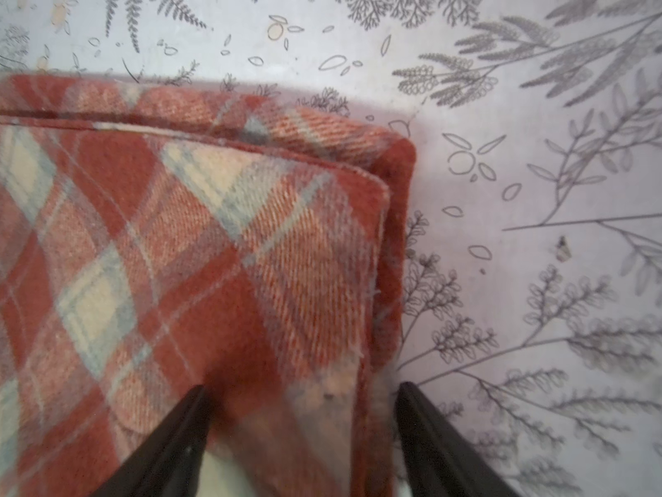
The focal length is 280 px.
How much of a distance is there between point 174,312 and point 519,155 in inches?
5.21

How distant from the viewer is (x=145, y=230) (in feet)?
0.348

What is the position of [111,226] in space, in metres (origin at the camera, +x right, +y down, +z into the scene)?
(-0.095, -0.009, 0.111)

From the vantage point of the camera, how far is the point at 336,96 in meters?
0.113

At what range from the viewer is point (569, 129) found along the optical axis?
0.096 m

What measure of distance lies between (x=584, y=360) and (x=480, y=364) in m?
0.027

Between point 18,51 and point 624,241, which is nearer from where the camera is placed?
point 624,241

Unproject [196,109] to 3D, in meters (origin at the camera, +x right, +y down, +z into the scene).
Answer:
(-0.056, -0.053, 0.108)

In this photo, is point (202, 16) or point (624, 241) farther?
point (202, 16)

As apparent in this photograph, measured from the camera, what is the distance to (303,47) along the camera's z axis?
11.7 cm

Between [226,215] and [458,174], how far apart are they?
83mm

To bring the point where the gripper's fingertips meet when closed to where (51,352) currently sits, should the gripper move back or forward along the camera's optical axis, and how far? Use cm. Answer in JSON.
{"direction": "forward", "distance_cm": 2.4}

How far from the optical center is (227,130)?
0.105 metres

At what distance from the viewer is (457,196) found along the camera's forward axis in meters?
0.102

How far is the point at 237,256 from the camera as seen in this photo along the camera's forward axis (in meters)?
0.095

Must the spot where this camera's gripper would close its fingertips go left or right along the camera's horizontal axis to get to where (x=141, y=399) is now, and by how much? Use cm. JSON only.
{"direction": "left", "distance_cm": 6.4}

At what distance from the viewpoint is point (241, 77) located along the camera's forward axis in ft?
0.404

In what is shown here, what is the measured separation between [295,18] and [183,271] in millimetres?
111

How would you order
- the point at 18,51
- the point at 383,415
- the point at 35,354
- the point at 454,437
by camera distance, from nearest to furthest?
the point at 454,437 < the point at 383,415 < the point at 35,354 < the point at 18,51

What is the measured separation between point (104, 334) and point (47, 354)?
40 millimetres

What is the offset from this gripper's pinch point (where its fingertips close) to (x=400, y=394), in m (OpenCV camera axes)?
(0.033, -0.003, 0.002)

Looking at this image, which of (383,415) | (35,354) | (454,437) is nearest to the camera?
(454,437)

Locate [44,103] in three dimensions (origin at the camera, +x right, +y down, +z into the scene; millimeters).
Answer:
(-149, -70, 128)

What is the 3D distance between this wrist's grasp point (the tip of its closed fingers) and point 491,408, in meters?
0.063

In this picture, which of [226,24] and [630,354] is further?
[226,24]

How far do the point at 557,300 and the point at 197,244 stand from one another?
0.398 ft

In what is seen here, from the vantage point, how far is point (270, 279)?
0.092m
